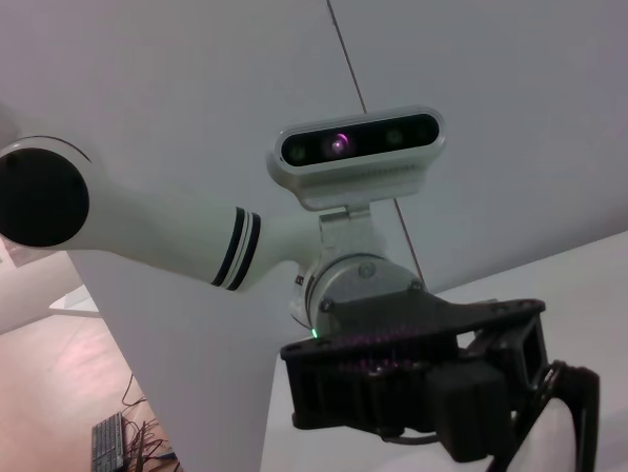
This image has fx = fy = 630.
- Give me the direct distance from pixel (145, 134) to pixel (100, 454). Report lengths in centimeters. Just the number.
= 163.9
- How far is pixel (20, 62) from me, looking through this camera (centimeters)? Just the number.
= 67.0
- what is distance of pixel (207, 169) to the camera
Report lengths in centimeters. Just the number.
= 73.7
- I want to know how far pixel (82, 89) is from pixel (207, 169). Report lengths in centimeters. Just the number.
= 15.5
